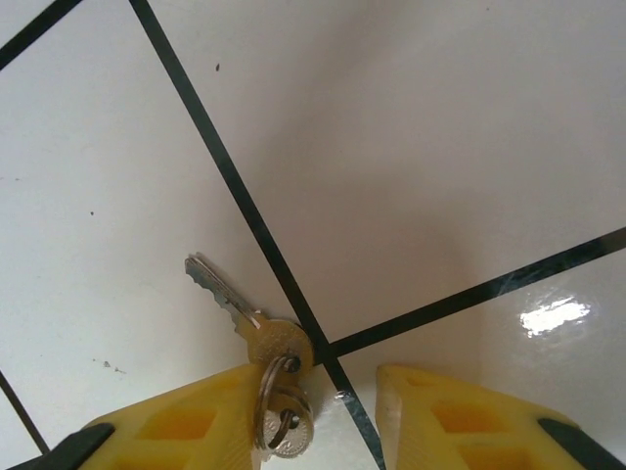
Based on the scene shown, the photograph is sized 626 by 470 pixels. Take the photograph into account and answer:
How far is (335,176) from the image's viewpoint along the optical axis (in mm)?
82

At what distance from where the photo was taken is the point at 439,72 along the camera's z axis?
0.07 meters

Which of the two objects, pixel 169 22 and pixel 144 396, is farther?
pixel 144 396

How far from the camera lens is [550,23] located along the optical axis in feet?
0.22

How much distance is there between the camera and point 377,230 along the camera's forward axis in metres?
0.08

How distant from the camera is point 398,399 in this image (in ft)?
0.23

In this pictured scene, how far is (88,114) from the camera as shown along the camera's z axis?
0.09 metres

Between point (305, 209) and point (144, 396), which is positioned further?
point (144, 396)

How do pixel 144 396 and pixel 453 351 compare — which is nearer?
pixel 453 351

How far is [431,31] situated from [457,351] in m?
0.07

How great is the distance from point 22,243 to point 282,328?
75 mm

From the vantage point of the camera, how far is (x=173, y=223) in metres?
0.09

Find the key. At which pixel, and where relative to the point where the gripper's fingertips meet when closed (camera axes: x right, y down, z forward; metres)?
[241,308], offset (-0.019, -0.018, 0.000)

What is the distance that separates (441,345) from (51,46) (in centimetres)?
11.3

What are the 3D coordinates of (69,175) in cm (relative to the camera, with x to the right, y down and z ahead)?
(-6.1, -1.6, 9.6)

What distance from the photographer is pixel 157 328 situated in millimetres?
100

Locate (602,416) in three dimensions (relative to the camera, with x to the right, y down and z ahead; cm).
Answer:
(6.1, 3.7, 8.1)

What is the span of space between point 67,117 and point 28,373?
0.08 metres
